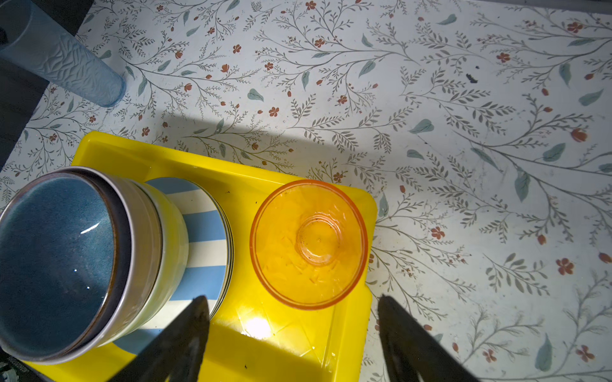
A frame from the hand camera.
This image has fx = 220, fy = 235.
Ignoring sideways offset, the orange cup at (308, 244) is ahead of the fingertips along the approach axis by 0.16 metres.
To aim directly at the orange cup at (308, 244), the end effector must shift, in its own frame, down.
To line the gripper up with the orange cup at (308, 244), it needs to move 0.02 metres to the right.
